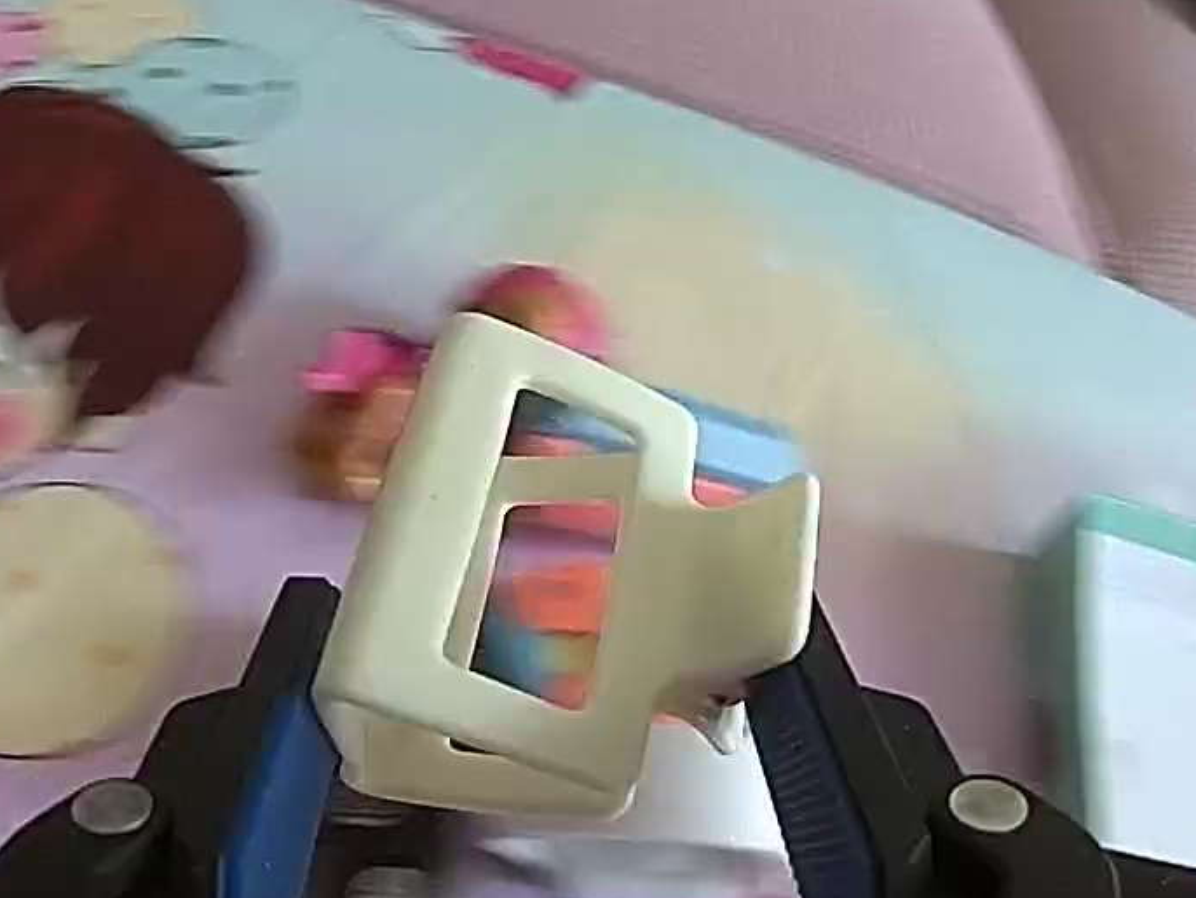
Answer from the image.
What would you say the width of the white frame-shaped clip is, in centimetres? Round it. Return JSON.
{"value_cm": 4}
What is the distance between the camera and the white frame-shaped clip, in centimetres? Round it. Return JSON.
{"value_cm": 11}
